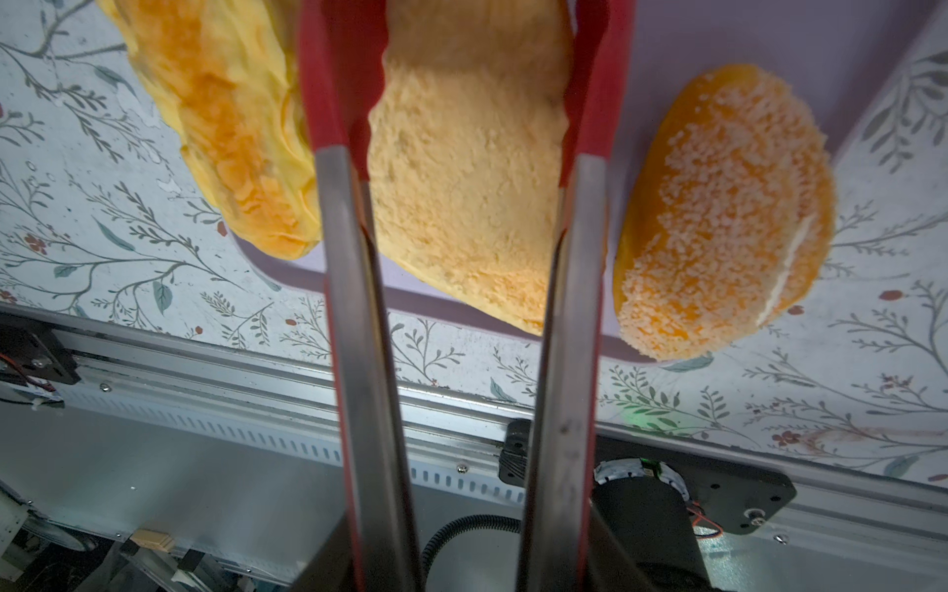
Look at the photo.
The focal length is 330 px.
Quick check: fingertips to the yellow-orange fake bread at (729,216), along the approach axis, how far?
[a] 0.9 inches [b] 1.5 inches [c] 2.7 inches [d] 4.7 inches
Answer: b
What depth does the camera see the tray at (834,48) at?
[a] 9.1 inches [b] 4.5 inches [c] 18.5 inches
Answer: b
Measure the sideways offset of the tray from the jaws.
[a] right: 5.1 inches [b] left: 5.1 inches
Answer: a
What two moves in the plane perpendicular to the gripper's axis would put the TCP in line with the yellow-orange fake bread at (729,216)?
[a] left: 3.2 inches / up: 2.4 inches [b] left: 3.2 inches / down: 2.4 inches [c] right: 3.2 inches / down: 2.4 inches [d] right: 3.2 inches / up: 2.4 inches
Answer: d
